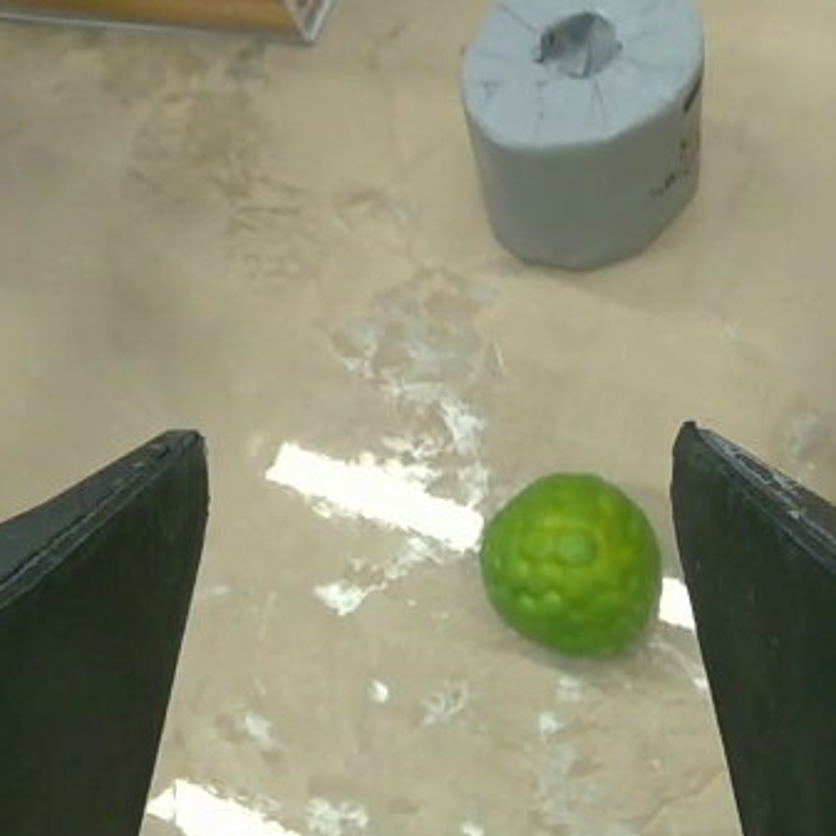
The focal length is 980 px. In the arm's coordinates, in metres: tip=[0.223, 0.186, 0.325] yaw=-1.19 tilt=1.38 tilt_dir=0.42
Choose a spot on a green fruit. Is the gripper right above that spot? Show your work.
Green fruit: at (569, 554)
Going straight down, the gripper lands at: (615, 712)
Error right in the image ≈ -0.008 m
Error up in the image ≈ 0.050 m
Image right, in the arm's axes = (cos(yaw), sin(yaw)) = (cos(-1.19), sin(-1.19)) = (0.372, -0.928)
Image up, in the arm's axes = (-sin(yaw), cos(yaw)) = (0.928, 0.372)
Move = error right · image right + error up · image up = -0.008 · (0.372, -0.928) + 0.050 · (0.928, 0.372) = (0.043, 0.026) m
New position = tip + move = (0.223, 0.186) + (0.043, 0.026) = (0.266, 0.212) m
Distance to move = √(0.043² + 0.026²) = 0.050 m
Lined up (within 0.02 m)? 0.050 ≥ 0.02, so no
